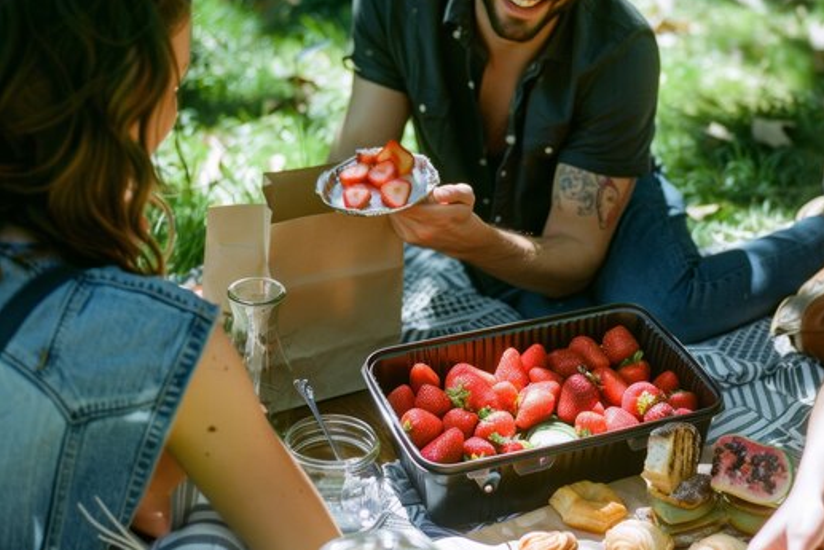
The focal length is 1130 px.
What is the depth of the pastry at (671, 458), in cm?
185.0
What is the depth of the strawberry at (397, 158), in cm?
226.6
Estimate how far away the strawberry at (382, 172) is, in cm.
223.8
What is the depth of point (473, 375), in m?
2.088
